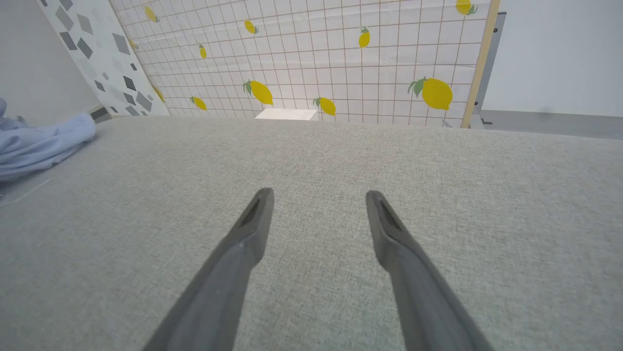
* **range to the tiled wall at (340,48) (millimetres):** 702
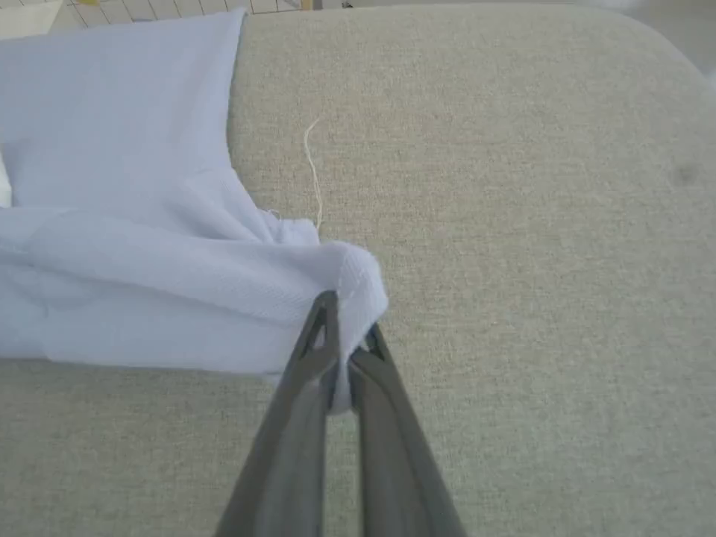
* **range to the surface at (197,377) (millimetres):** 156
